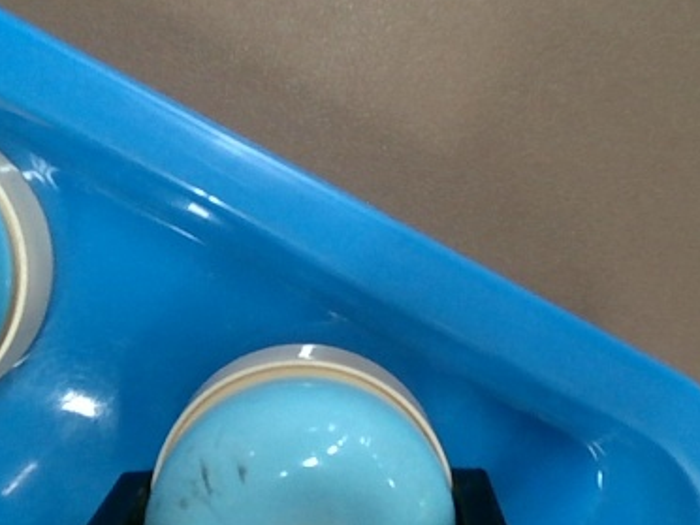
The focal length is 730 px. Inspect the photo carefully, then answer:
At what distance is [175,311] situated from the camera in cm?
16.2

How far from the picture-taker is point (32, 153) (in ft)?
0.51

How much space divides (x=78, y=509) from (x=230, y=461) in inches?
2.58

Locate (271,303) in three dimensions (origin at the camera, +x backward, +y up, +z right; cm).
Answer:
(-16.1, -0.9, -1.7)

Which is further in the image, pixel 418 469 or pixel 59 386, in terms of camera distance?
pixel 59 386

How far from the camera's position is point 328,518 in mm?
119

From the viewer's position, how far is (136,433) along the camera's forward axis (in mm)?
166

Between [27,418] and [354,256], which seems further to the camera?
[27,418]

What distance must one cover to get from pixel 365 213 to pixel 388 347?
0.04 m

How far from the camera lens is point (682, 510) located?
143 mm

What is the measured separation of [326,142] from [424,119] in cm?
2.2

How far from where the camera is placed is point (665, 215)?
16.4cm

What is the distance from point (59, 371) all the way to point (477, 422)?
0.09 metres

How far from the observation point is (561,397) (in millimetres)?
137

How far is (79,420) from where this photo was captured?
0.543ft

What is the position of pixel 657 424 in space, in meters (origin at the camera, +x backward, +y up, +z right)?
(-0.136, -0.030, 0.057)

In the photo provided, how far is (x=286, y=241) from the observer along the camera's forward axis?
5.18 inches

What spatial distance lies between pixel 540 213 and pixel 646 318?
3.5cm

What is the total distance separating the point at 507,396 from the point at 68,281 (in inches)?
3.95

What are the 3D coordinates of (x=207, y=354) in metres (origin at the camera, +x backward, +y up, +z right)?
(-0.163, -0.020, -0.032)

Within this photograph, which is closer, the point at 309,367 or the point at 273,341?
the point at 309,367
